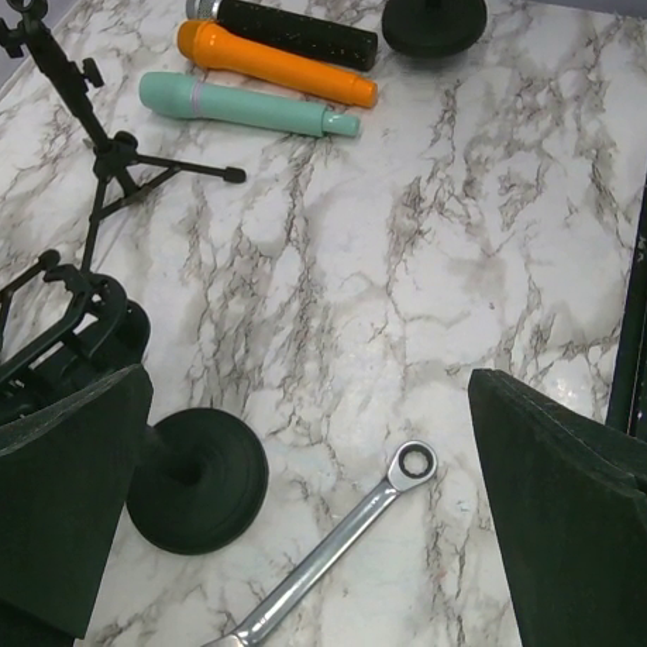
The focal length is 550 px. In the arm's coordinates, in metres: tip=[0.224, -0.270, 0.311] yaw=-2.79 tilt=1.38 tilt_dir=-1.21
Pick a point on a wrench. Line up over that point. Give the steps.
Wrench: at (258, 625)
Spot straight below the gripper: (362, 533)
Error right in the picture ≈ -0.073 m
Error up in the picture ≈ -0.059 m
Picture right, in the arm's axes = (cos(yaw), sin(yaw)) = (cos(-2.79), sin(-2.79)) = (-0.939, -0.344)
Picture up, in the arm's axes = (-sin(yaw), cos(yaw)) = (0.344, -0.939)
Move = error right × picture right + error up × picture up = -0.073 × (-0.939, -0.344) + (-0.059) × (0.344, -0.939) = (0.048, 0.081) m
Goal = tip + move = (0.224, -0.270) + (0.048, 0.081) = (0.272, -0.189) m
Length of the move = √(0.048² + 0.081²) = 0.094 m
Lined up before moving (within 0.02 m)? 0.094 ≥ 0.02, so no
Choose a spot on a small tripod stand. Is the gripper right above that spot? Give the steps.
Small tripod stand: at (40, 41)
Spot straight below the gripper: (362, 533)
Error right in the picture ≈ -0.213 m
Error up in the picture ≈ 0.306 m
Picture right, in the arm's axes = (cos(yaw), sin(yaw)) = (cos(-2.79), sin(-2.79)) = (-0.939, -0.344)
Picture up, in the arm's axes = (-sin(yaw), cos(yaw)) = (0.344, -0.939)
Move = error right × picture right + error up × picture up = -0.213 × (-0.939, -0.344) + 0.306 × (0.344, -0.939) = (0.305, -0.214) m
Goal = tip + move = (0.224, -0.270) + (0.305, -0.214) = (0.529, -0.484) m
Length of the move = √(0.305² + (-0.214)²) = 0.373 m
Lined up (within 0.02 m)? 0.373 ≥ 0.02, so no
